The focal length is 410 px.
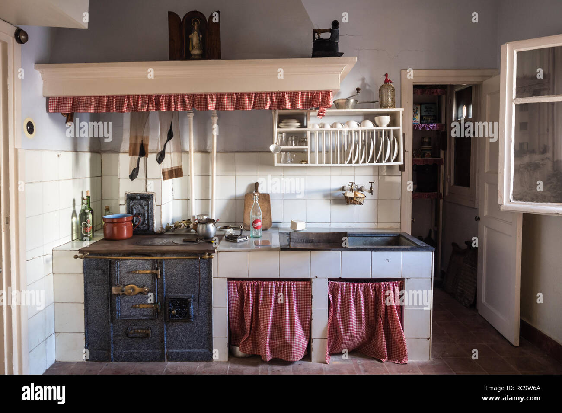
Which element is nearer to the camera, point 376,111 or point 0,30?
point 0,30

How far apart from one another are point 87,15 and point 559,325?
12.7ft

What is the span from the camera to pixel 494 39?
11.6ft

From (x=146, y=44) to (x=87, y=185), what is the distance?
1.29 m

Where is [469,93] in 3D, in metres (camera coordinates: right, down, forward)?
(1.93, -1.16, 4.18)

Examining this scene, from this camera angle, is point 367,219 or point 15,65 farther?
point 367,219

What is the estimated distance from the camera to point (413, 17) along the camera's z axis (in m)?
3.51

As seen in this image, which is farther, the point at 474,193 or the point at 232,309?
the point at 474,193

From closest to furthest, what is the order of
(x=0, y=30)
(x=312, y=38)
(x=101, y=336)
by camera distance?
(x=0, y=30) < (x=101, y=336) < (x=312, y=38)

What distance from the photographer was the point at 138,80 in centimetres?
296

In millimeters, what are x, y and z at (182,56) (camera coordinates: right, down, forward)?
(-744, -1132, 3078)

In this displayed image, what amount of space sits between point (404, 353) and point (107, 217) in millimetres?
2397

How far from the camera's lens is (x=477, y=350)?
10.1ft

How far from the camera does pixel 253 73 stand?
294 cm

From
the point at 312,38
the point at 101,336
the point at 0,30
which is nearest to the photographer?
the point at 0,30

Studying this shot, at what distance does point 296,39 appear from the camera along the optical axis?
11.4 ft

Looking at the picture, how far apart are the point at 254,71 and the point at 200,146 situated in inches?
37.7

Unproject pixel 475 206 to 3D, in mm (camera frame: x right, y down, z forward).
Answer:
(1893, -2, 3971)

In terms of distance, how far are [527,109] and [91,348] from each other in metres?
3.61

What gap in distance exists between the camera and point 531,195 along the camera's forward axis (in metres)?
2.98

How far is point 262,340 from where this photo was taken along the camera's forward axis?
9.34ft

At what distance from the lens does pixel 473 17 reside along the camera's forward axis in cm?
351

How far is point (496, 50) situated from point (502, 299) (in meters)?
2.12
